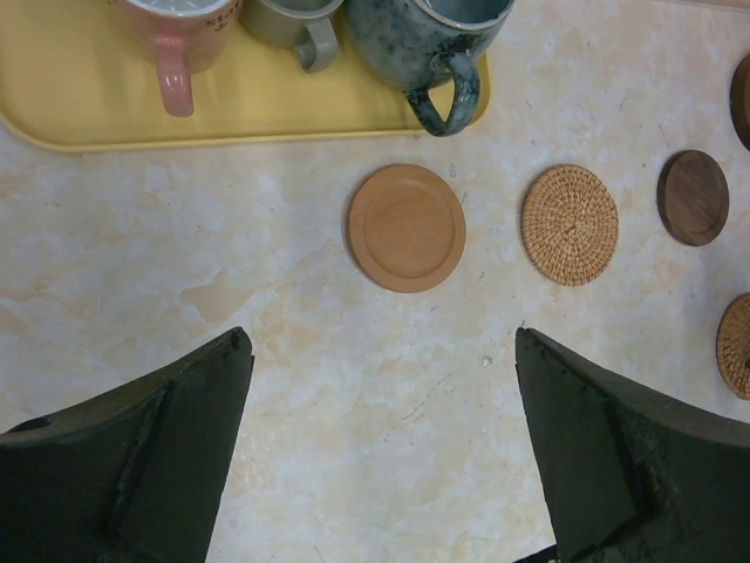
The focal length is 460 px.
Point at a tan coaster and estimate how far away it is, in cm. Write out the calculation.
Position in the image: (568, 214)
Edges: (570, 165), (570, 285)
Size in the image = 285 - 165 = 120 px
True size: about 9.7 cm
Distance = focal length * true size / size in the image = 460 * 9.7 / 120 = 37.2 cm
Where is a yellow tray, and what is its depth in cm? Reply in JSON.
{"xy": [79, 88], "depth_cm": 25.3}
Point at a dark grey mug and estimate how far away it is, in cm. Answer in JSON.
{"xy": [417, 43], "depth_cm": 25.2}
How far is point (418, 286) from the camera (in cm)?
32.5
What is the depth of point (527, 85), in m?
0.363
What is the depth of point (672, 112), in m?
0.420
